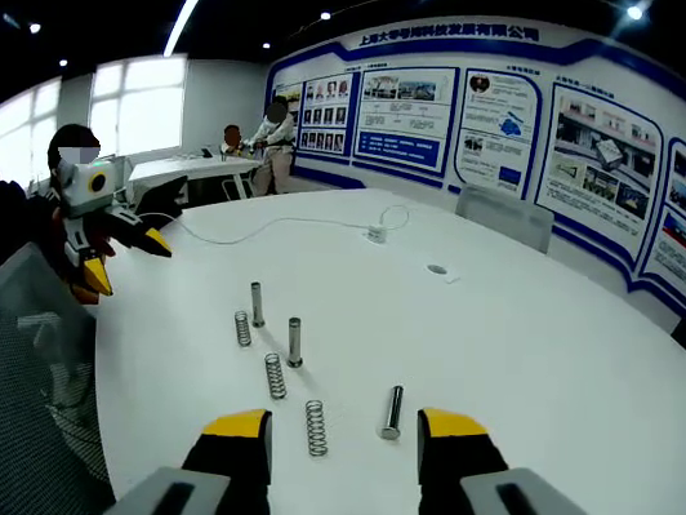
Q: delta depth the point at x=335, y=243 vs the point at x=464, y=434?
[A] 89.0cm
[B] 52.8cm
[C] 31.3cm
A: B
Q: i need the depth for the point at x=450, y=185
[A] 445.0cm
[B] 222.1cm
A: B
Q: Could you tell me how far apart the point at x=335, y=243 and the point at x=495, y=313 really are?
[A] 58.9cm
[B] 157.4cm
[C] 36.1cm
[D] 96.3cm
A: C
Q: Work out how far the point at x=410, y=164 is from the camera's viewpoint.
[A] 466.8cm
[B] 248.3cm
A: B
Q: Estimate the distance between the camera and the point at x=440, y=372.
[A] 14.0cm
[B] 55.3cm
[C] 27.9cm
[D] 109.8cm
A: C
